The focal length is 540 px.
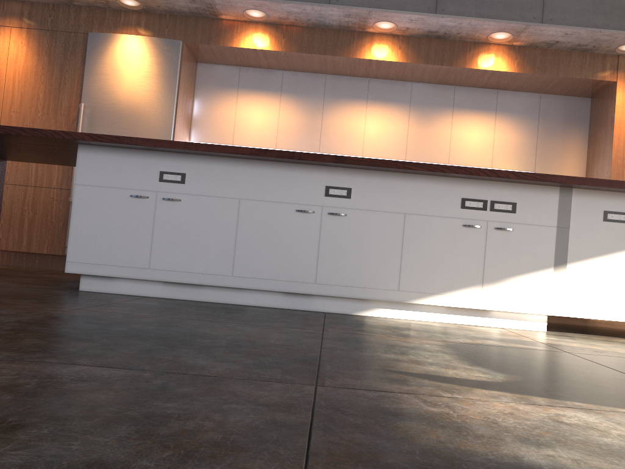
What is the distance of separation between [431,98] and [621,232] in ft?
10.6

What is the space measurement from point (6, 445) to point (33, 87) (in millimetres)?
5731

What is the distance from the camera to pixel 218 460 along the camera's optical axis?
0.78m

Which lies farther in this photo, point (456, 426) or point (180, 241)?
point (180, 241)

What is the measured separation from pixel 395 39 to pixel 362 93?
2.41ft

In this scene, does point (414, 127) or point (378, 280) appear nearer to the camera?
point (378, 280)

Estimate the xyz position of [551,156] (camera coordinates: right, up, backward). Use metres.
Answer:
(2.43, 1.01, -6.07)

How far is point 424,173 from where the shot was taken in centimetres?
334

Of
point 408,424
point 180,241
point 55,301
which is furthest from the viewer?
point 180,241

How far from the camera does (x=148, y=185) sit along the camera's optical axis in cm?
336

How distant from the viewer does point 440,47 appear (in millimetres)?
5556

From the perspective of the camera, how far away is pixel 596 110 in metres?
5.94

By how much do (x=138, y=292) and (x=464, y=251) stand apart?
2060mm

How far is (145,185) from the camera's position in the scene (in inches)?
132

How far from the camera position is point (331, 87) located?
608 cm

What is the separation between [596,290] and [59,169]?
5010 millimetres

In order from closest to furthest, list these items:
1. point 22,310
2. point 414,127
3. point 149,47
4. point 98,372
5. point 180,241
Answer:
point 98,372, point 22,310, point 180,241, point 149,47, point 414,127

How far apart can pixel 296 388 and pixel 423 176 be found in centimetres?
233

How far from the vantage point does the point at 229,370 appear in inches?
55.1

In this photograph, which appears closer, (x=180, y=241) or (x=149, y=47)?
(x=180, y=241)

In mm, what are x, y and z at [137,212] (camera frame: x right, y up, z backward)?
(-1229, 212, -3356)

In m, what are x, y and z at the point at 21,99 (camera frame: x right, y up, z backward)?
(-3.19, 1.50, -5.50)

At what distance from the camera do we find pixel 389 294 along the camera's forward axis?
3.35 metres
